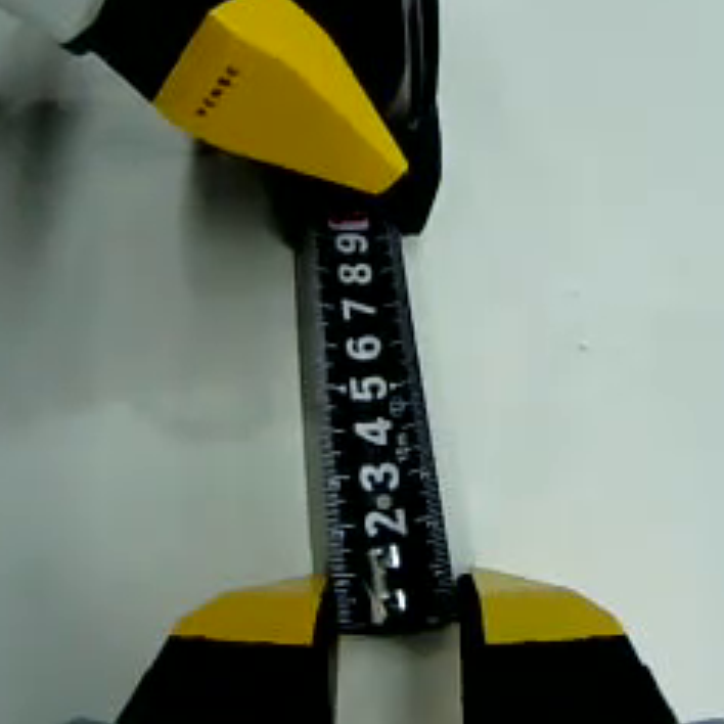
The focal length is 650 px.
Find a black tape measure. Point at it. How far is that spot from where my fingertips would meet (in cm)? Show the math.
Where the fingertips would meet: pixel (397, 569), depth ~ 12.5 cm
Black tape measure: pixel (385, 538), depth ~ 11.6 cm
Ahead = object depth - fingertip depth = 11.6 - 12.5 = -0.9 cm
Right of the fingertips ~ -0.3 cm
Down from the fingertips ~ -1.1 cm
Distance = sqrt(ahead**2 + right**2 + down**2) = sqrt((-0.9)**2 + (-0.3)**2 + (-1.1)**2) = 1.5 cm
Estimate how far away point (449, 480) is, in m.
0.136
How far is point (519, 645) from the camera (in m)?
0.079
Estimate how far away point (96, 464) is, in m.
0.139
